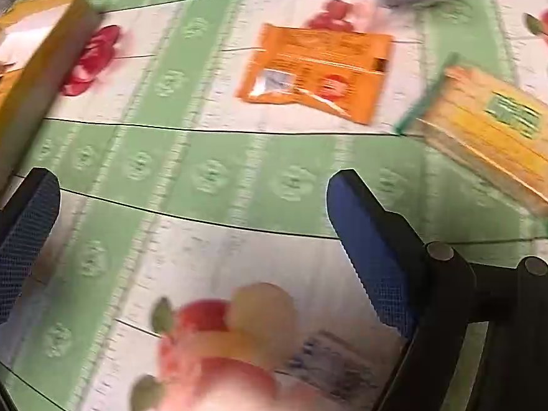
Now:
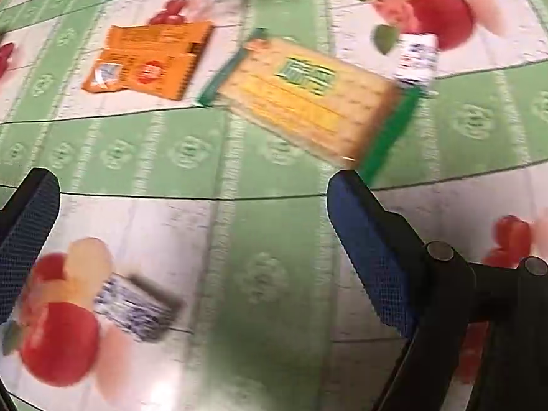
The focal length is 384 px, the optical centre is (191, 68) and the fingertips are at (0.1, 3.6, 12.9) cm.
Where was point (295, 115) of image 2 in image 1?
[508, 157]
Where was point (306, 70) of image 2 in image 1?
[514, 109]
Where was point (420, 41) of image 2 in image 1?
out of view
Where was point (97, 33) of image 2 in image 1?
[240, 29]
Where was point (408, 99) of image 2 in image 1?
out of view
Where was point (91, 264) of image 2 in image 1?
[266, 315]
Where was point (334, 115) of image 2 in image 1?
[544, 161]
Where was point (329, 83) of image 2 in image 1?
[536, 125]
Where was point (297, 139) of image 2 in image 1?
[504, 182]
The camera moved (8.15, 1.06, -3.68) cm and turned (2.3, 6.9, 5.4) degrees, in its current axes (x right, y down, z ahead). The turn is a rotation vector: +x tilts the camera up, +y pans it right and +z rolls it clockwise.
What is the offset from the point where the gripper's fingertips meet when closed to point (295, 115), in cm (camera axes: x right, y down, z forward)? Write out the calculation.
Match in image 1: (508, 157)
Lens distortion: too large to triangulate
Depth by eye ≈ 17.6 cm
Right of the camera ≈ 5.0 cm
Down from the camera ≈ 2.3 cm
Offset = (right, down, depth) - fingertips = (5.0, 2.3, 17.6) - (0.1, 3.6, 12.9) = (4.9, -1.3, 4.7) cm
Between the fingers? no
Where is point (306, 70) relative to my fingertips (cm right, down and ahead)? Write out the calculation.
Match in image 1: (514, 109)
Lens distortion: too large to triangulate
Depth by eye ≈ 19.0 cm
Right of the camera ≈ 5.9 cm
Down from the camera ≈ 0.1 cm
Offset = (right, down, depth) - fingertips = (5.9, 0.1, 19.0) - (0.1, 3.6, 12.9) = (5.8, -3.5, 6.1) cm
Between the fingers? no
